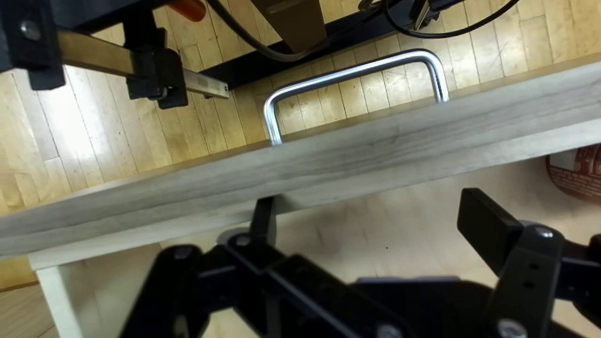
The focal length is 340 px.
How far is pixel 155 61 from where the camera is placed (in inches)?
9.19

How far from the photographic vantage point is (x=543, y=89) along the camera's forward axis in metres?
0.125

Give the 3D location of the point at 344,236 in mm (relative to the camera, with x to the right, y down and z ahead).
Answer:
(31, 50, 256)

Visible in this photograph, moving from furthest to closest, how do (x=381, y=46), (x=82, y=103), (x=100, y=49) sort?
(x=82, y=103) > (x=381, y=46) > (x=100, y=49)

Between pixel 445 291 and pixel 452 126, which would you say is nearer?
pixel 445 291

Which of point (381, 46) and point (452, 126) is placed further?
point (381, 46)

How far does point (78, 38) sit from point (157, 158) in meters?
0.920

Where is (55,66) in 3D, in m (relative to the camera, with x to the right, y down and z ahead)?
(-0.110, -0.046, 0.153)

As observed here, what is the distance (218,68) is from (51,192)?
705mm

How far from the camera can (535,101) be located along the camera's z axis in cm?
12.6

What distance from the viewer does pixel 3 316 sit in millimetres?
827

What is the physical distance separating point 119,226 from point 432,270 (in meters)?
0.208

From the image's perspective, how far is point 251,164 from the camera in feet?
0.464

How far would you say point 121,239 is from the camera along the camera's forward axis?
16.9cm

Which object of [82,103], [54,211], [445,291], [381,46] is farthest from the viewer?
[82,103]

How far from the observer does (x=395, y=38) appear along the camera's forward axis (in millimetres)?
888

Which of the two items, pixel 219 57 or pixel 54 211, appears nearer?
pixel 54 211

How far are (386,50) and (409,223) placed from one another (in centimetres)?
74.8

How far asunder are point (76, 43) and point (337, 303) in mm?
180

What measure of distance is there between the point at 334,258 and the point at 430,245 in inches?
2.78

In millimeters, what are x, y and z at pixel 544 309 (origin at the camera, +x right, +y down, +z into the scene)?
(54, 31, 77)

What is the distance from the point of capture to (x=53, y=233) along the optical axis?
0.158m

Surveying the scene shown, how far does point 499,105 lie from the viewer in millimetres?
128
